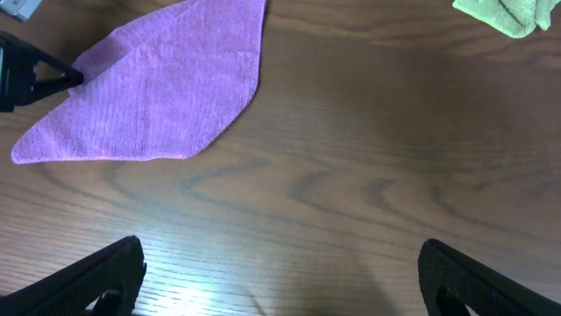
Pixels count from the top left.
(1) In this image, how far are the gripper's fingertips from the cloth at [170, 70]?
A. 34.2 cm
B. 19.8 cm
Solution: A. 34.2 cm
